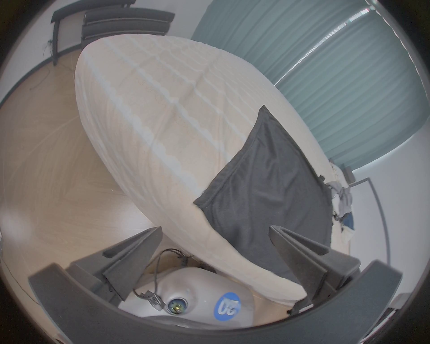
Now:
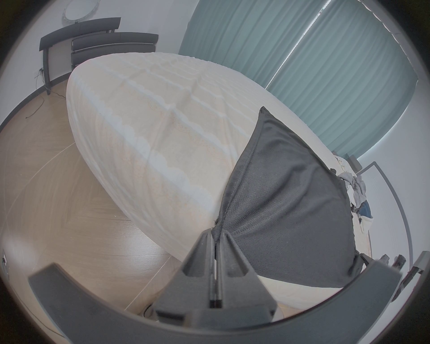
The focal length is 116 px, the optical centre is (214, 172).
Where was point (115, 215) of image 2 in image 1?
[112, 189]
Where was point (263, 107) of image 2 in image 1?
[263, 106]
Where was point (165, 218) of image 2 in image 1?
[159, 193]
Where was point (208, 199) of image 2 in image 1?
[194, 183]
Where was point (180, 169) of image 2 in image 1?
[175, 157]
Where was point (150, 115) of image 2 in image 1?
[156, 107]
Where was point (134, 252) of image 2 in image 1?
[126, 224]
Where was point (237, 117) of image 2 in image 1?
[234, 114]
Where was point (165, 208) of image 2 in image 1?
[160, 185]
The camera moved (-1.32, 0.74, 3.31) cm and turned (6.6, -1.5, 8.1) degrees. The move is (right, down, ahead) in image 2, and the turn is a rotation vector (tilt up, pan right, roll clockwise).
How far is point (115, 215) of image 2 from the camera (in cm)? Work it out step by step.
In image 1: (112, 189)
Lens distortion: too large to triangulate
Depth ≈ 36.2 cm
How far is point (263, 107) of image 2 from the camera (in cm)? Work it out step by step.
In image 1: (263, 106)
Lens distortion: too large to triangulate
Depth ≈ 34.9 cm
